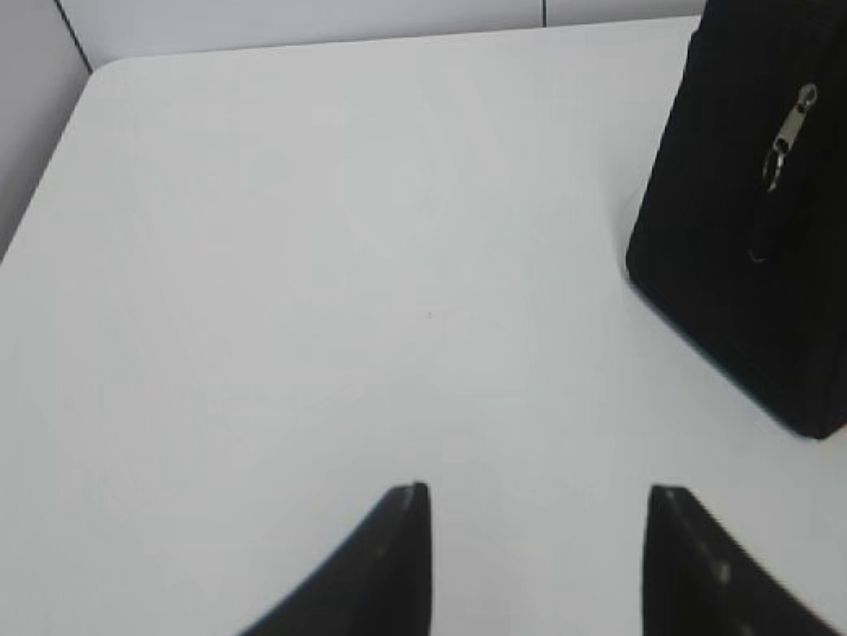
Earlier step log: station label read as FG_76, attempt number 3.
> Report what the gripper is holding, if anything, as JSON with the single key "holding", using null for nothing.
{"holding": null}
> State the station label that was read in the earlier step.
FG_76
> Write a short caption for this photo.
Black zippered item on a white table
> left or right of the jaws: the zipper at (792, 135)
right
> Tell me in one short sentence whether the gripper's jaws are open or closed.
The gripper's jaws are open.
